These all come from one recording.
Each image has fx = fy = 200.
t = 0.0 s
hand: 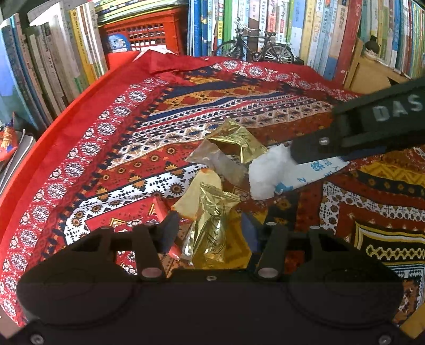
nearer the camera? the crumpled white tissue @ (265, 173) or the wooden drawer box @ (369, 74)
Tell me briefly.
Looks like the crumpled white tissue.
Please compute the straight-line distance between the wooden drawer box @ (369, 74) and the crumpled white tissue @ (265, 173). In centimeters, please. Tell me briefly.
Roughly 36.0 cm.
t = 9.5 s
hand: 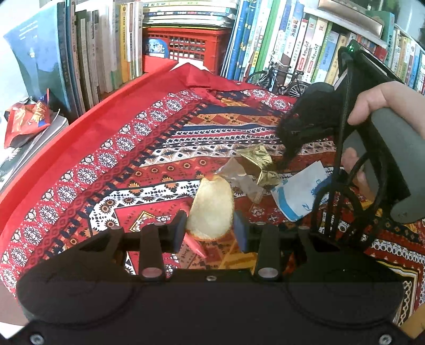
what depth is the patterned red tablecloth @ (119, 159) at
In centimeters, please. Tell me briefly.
Approximately 26.8 cm.
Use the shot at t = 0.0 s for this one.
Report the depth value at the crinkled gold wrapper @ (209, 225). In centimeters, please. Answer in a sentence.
The depth is 15.6 cm.
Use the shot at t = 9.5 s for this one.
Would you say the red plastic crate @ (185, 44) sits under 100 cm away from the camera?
yes
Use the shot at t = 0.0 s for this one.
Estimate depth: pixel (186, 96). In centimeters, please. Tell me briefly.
Maybe 31.8 cm.
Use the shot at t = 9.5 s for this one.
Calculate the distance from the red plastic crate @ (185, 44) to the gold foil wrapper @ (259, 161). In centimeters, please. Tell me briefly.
Roughly 35.4 cm.
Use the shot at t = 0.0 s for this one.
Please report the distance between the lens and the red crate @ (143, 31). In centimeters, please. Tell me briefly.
Somewhere near 35.7 cm.
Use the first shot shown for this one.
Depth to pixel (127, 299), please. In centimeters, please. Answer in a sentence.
It's roughly 4.4 cm from the lens.
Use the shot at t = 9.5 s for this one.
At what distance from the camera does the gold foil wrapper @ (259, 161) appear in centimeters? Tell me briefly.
About 26.4 cm from the camera.
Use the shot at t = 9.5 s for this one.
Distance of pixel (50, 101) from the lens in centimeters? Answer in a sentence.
It's roughly 25.9 cm from the lens.
